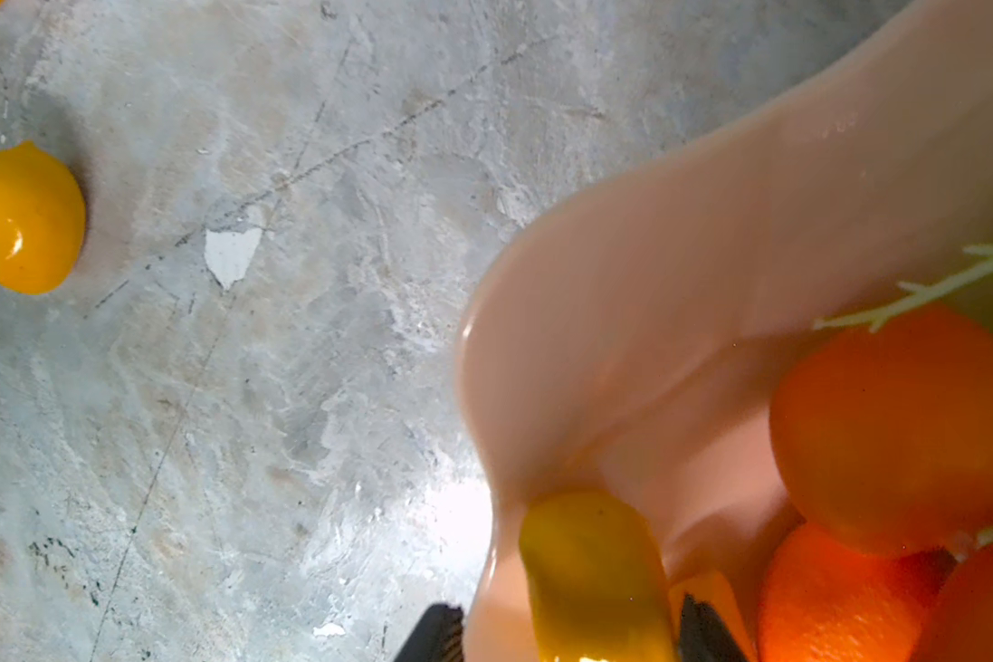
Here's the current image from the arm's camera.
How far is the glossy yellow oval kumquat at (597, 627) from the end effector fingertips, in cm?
0.7 centimeters
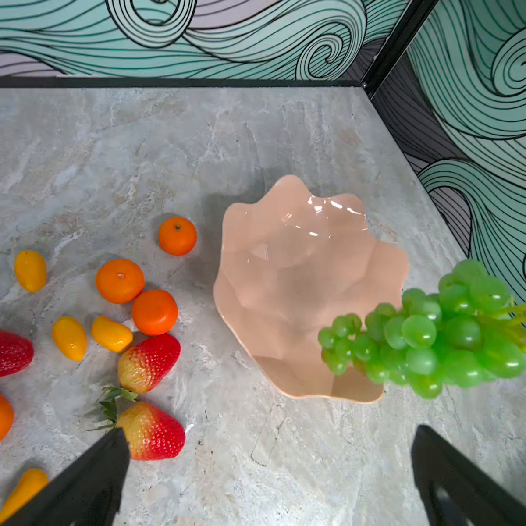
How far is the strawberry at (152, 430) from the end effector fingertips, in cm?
20.1 centimeters
